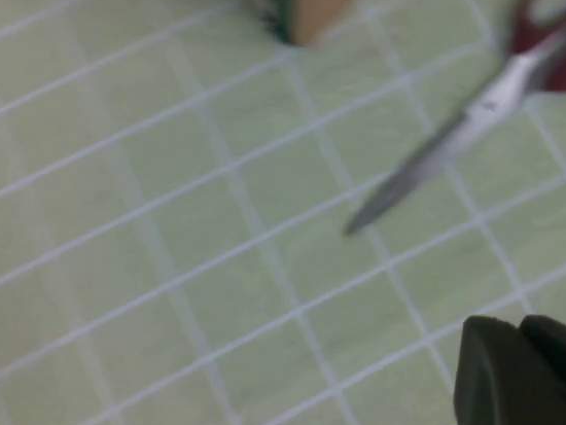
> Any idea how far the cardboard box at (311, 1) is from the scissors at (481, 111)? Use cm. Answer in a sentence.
The distance is about 9.8 centimeters.
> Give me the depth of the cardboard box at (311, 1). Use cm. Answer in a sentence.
It's roughly 28.0 centimeters from the lens.
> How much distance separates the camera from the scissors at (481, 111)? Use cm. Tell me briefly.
Around 30.6 centimeters.
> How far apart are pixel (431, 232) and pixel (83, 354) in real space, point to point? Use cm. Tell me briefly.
About 17.5 centimeters apart.
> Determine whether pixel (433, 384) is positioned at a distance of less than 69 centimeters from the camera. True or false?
true
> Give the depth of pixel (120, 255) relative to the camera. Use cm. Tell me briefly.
Around 30.0 centimeters.
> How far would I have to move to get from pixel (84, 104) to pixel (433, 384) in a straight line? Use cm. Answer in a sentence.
I'd say 21.8 centimeters.
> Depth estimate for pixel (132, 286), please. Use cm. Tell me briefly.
Depth: 29.7 centimeters.
